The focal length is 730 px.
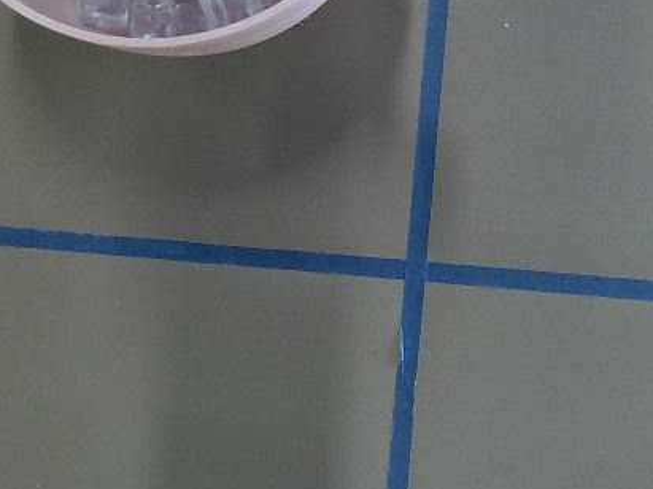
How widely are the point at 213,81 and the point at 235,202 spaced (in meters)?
0.06

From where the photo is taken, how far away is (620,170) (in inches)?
13.84

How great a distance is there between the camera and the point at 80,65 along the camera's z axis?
0.38 metres

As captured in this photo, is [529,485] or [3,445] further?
[3,445]

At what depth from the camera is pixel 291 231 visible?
0.37m

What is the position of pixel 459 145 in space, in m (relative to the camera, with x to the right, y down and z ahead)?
(0.066, -0.049, 0.360)

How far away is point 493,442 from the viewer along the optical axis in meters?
0.35

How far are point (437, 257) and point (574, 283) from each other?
0.220 ft

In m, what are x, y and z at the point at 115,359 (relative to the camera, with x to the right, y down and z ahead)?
(-0.106, 0.058, 0.376)

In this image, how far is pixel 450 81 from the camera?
36.2 cm

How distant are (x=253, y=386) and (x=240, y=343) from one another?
22mm

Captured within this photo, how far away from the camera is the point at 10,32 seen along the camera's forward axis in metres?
0.39

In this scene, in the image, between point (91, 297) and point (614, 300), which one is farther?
point (91, 297)

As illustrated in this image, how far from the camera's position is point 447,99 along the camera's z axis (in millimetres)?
362

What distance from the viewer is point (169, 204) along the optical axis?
37.6 centimetres

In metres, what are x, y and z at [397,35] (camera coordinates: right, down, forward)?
(0.036, -0.105, 0.365)

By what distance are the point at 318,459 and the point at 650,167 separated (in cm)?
21.6

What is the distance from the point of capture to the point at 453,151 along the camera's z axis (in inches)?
14.20

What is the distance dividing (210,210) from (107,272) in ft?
0.20

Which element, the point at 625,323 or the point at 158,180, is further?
the point at 158,180

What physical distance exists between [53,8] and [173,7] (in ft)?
0.17
